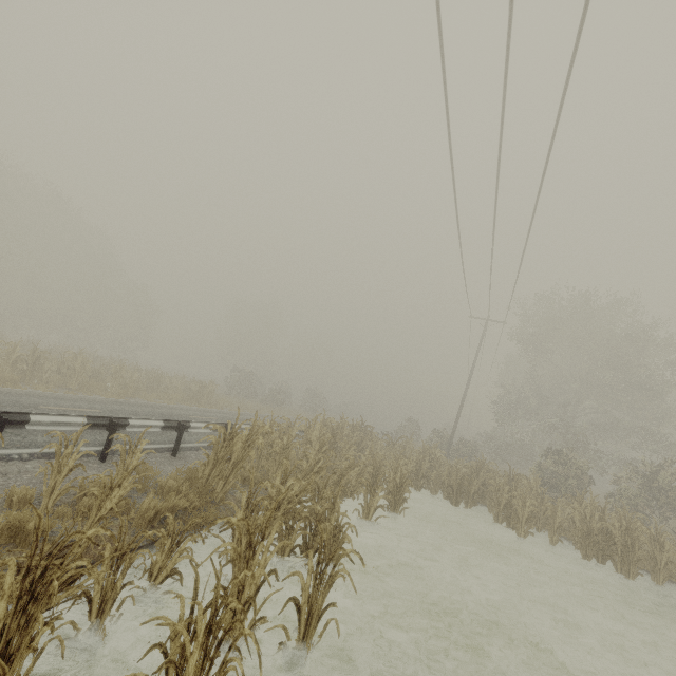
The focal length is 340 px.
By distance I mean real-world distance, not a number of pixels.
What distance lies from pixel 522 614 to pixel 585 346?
26.6 m

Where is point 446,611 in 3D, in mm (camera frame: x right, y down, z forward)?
(2090, 5270, 6523)

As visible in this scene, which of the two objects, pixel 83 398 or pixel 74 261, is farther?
pixel 74 261

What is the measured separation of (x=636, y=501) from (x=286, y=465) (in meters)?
17.9

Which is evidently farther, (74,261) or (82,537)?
(74,261)

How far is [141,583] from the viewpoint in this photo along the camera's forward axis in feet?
14.3

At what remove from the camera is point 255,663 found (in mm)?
4184

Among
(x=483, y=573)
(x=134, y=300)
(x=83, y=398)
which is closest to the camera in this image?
(x=483, y=573)

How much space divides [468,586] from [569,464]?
13182mm

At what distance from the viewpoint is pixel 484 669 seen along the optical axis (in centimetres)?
516

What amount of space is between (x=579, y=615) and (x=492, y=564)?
6.81 feet

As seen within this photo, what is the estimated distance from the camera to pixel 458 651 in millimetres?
5426

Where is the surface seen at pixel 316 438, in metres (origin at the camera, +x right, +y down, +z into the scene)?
(-0.75, 3.52, 11.78)

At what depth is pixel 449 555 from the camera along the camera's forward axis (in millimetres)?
9477

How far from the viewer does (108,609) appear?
346 centimetres

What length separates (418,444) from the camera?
32844mm

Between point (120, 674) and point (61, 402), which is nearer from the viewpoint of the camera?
point (120, 674)

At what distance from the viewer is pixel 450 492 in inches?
571

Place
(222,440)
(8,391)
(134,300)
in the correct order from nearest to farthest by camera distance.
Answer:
(222,440) → (8,391) → (134,300)
